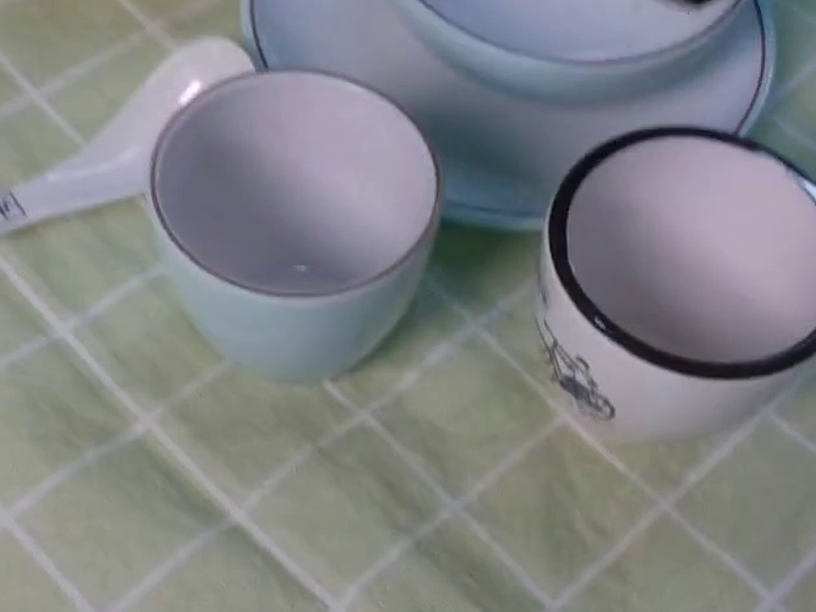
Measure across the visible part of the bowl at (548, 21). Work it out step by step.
Real size: about 10.0 cm
Edges: (409, 25), (725, 25)
Apparent size = 725 - 409 = 316 px
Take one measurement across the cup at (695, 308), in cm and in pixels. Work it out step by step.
Real size: about 8.1 cm
Edges: (695, 128), (695, 436)
Apparent size = 436 - 128 = 308 px
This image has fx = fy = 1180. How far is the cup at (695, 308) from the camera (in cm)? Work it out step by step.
Distance from the camera = focal length * real size / apparent size = 1180 * 8.1 / 308 = 31.0 cm
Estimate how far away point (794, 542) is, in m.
0.34
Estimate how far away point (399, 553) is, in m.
0.33
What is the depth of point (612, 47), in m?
0.41
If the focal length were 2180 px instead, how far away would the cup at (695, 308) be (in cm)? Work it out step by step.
Distance from the camera = focal length * real size / apparent size = 2180 * 8.1 / 308 = 57.3 cm
